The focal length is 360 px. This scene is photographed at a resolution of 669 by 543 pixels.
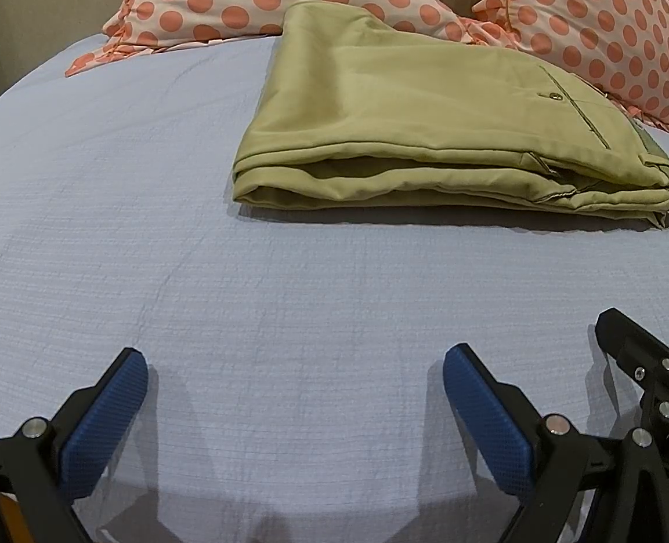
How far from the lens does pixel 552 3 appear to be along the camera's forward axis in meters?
0.284

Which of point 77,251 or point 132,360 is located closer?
point 132,360

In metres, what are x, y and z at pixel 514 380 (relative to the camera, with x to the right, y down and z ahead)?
(0.069, 0.041, 0.118)

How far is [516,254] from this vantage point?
0.510 feet

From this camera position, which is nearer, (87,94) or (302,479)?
(302,479)

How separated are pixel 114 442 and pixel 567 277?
195 millimetres

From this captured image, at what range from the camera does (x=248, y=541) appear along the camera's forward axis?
81 millimetres

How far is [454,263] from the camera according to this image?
0.149 metres

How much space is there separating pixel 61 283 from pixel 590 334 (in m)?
0.241

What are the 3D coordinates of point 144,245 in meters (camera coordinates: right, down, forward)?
(-0.084, -0.011, 0.141)

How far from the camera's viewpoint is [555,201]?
15.6 centimetres

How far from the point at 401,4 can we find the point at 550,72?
17.8 centimetres

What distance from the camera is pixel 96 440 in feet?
0.215

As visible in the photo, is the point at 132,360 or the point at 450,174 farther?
the point at 450,174

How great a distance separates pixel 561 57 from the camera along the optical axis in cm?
31.6

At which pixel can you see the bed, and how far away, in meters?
(78, 200), 0.155 meters

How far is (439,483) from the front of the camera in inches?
3.78

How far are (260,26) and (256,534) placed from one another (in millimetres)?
407
